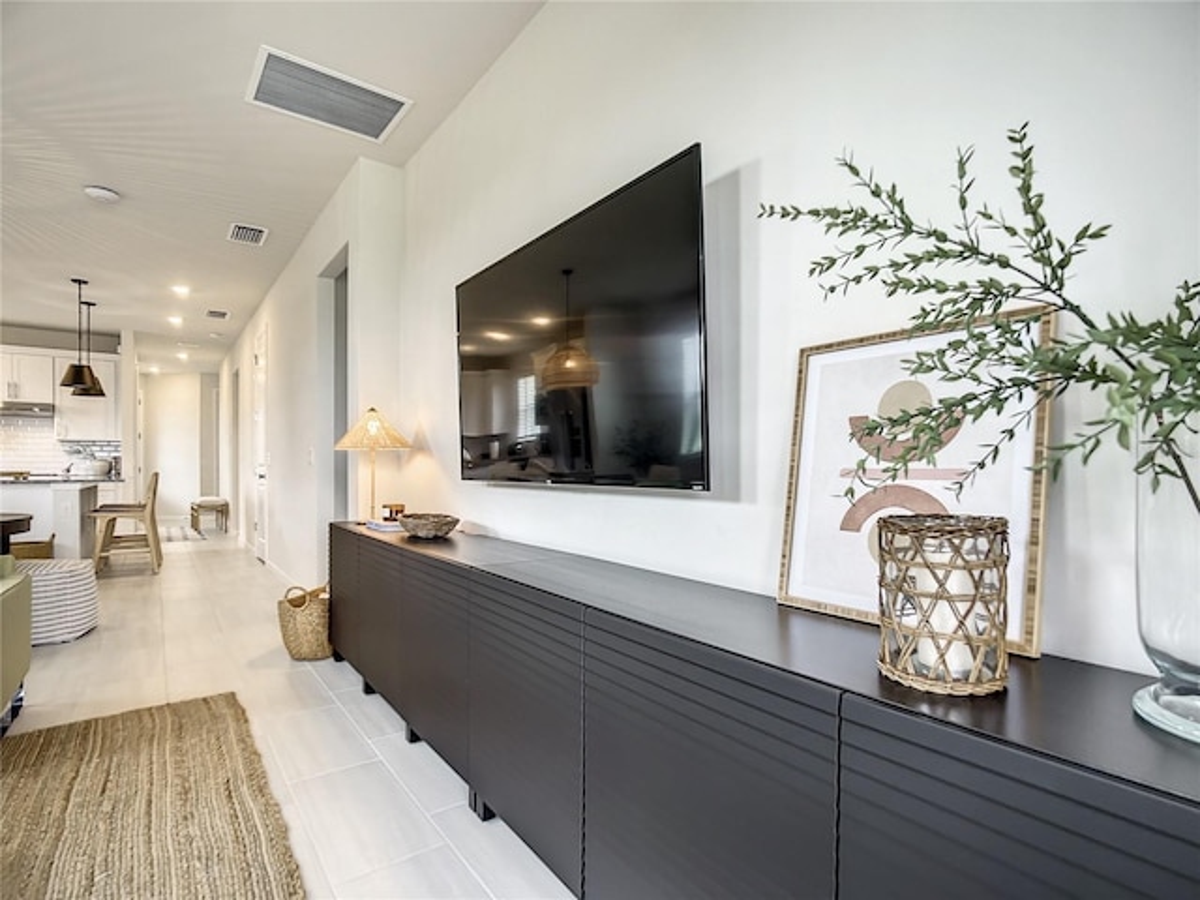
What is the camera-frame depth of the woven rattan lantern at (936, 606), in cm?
84.1
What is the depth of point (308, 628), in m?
3.299
